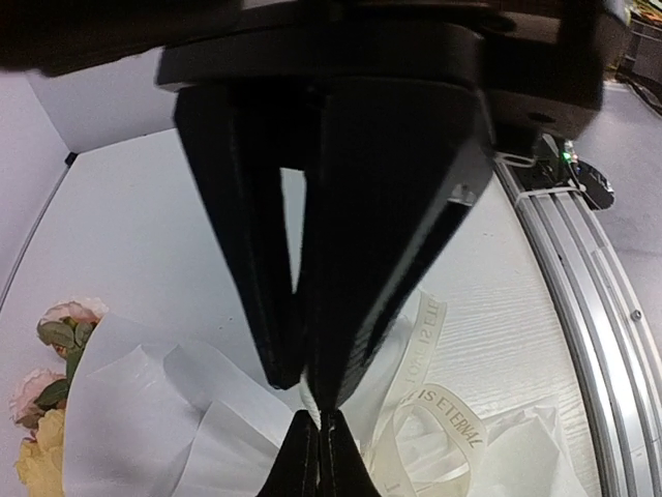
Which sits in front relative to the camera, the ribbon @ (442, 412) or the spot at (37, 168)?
The ribbon @ (442, 412)

